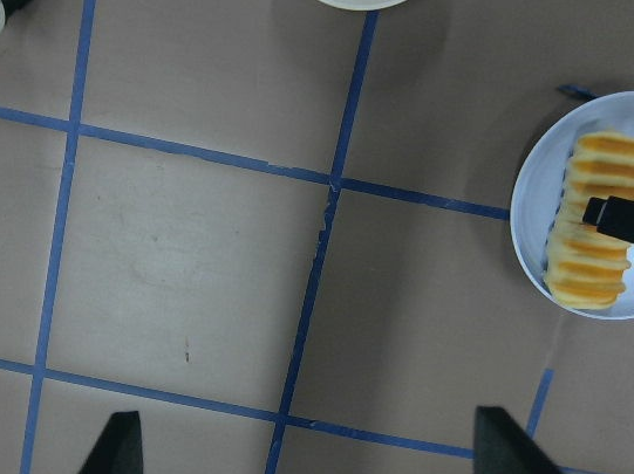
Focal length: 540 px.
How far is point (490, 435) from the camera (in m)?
0.14
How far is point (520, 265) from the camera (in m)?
0.50
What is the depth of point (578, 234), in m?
0.46
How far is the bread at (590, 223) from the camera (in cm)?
45.7
